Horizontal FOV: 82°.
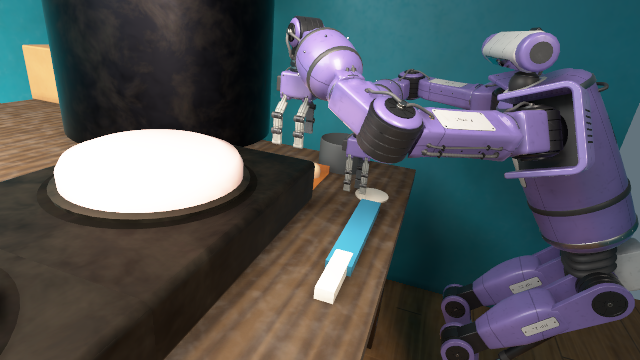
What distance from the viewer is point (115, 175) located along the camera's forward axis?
68.4cm

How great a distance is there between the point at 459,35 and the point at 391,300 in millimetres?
1357

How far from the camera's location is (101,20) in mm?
1196

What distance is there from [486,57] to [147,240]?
969 mm

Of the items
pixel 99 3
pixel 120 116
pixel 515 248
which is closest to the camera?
pixel 99 3

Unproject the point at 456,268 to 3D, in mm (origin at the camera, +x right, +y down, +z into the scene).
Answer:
(740, 480, 1988)

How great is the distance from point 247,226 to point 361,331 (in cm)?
29.3

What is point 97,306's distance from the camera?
18.95 inches

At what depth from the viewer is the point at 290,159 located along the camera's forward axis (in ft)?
3.56

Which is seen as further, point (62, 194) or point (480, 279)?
point (480, 279)

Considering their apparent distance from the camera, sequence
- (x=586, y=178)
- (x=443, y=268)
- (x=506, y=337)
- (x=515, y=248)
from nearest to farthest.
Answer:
1. (x=586, y=178)
2. (x=506, y=337)
3. (x=515, y=248)
4. (x=443, y=268)

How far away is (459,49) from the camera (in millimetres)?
1635

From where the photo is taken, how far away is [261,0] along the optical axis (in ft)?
4.70

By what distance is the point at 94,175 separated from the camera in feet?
2.24

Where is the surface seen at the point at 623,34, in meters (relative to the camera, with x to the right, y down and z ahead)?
(1.187, -0.569, 1.435)

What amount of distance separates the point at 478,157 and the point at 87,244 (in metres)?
0.71

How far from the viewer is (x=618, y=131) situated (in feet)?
5.07

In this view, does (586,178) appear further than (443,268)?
No

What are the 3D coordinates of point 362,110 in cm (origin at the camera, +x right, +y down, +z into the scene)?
(7.3, -12.0, 63.2)

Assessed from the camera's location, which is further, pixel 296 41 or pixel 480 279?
pixel 480 279

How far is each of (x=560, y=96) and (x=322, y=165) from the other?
0.78 metres

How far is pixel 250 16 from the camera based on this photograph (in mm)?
1394

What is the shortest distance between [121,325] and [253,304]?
27.0 cm
